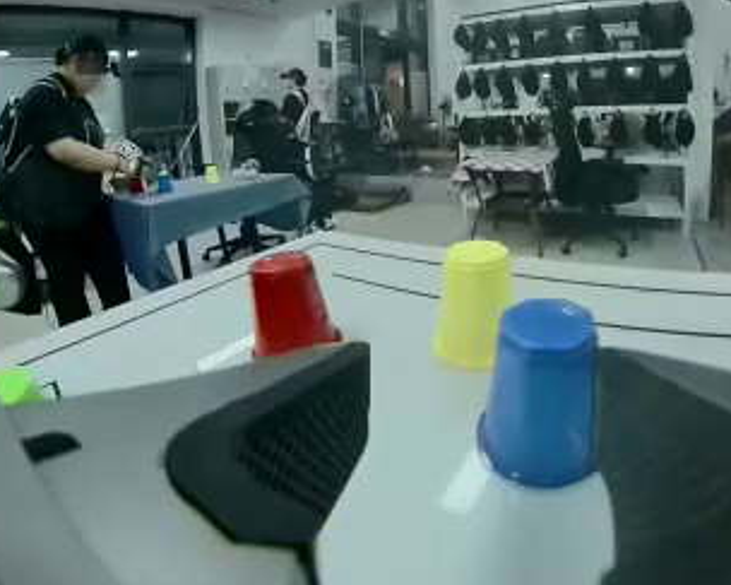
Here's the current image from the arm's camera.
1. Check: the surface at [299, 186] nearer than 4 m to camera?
yes
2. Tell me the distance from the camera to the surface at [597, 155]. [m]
The depth of the surface at [597, 155] is 2.26 m.
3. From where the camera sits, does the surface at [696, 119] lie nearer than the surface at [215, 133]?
yes
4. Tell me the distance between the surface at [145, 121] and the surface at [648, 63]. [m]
The actual distance between the surface at [145, 121] and the surface at [648, 63] is close to 5.48 m.
